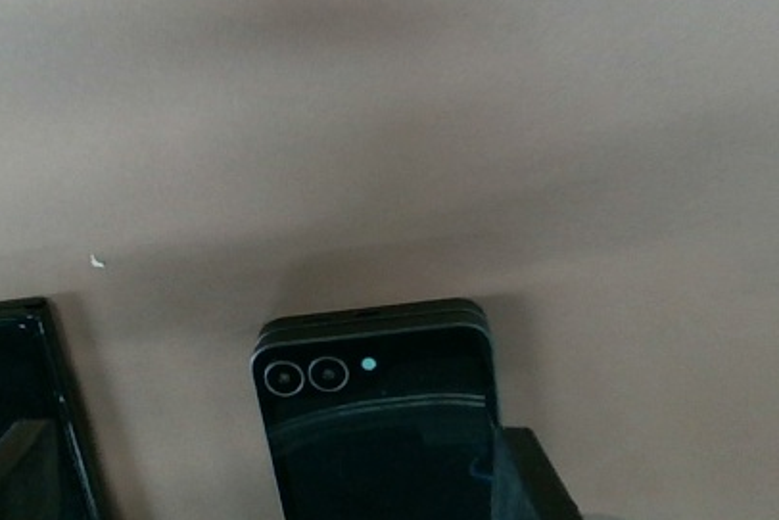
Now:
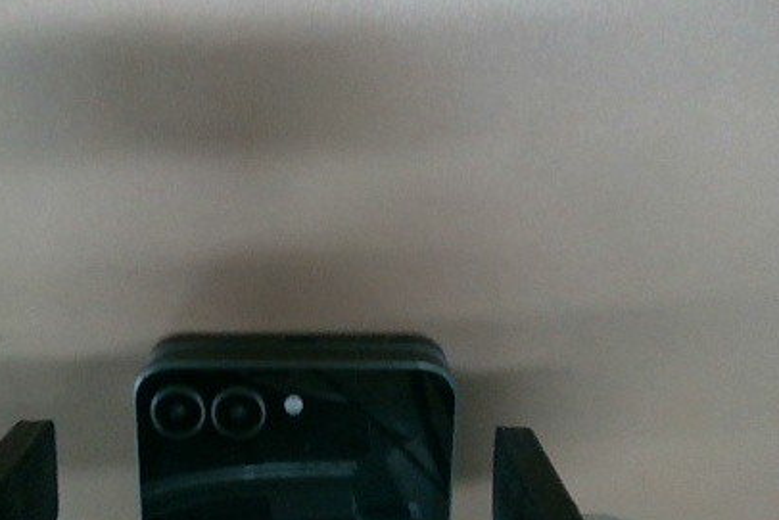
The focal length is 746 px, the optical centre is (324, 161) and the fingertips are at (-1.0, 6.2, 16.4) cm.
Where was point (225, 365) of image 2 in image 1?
[313, 340]
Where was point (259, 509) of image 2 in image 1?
[357, 440]
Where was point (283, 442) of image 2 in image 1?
[364, 389]
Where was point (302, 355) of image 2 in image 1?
[370, 326]
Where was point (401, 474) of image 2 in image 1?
[461, 402]
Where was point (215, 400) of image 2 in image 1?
[310, 366]
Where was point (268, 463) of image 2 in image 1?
[357, 403]
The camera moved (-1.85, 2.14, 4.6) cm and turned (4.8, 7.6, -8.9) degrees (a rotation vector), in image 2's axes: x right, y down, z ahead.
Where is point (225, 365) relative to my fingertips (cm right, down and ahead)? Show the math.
In image 1: (313, 340)
Lens distortion: small
Without the rotation = (313, 340) rotated by (-4.8, -7.6, 8.9) degrees = (178, 398)
Parallax in x = 178 - 225 = -47 px
Pixels from centre = 178 - 324 = -146 px
Depth = (focal length × move right - pixels from centre × move ahead) / parallax = (746 × (-1.85) - (-146) × 4.6) / (-47) = (-1380.1 - (-671.6)) / (-47) = -708.5 / (-47) = 15.1 cm
Right of the camera = (x - centre x) × depth / focal length = (225 - 324) × 15.1 / 746 = -2.0 cm
Down from the camera = (y - centre y) × depth / focal length = (365 - 161) × 15.1 / 746 = 4.1 cm
Offset = (right, down, depth) - fingertips = (-2.0, 4.1, 15.1) - (-1.0, 6.2, 16.4) = (-1.0, -2.1, -1.3) cm
If I closed now, would that point be between the fingertips? no
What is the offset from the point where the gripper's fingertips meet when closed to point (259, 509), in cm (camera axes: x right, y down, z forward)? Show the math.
In image 1: (357, 440)
Lens distortion: small
Without the rotation = (357, 440) rotated by (-4.8, -7.6, 8.9) degrees = (207, 510)
Parallax in x = 207 - 259 = -52 px
Pixels from centre = 207 - 324 = -117 px
Depth = (focal length × move right - pixels from centre × move ahead) / parallax = (746 × (-1.85) - (-117) × 4.6) / (-52) = (-1380.1 - (-538.2)) / (-52) = -841.9 / (-52) = 16.2 cm
Right of the camera = (x - centre x) × depth / focal length = (259 - 324) × 16.2 / 746 = -1.4 cm
Down from the camera = (y - centre y) × depth / focal length = (509 - 161) × 16.2 / 746 = 7.6 cm
Offset = (right, down, depth) - fingertips = (-1.4, 7.6, 16.2) - (-1.0, 6.2, 16.4) = (-0.4, 1.4, -0.2) cm
If I closed now, would that point be between the fingertips? maybe
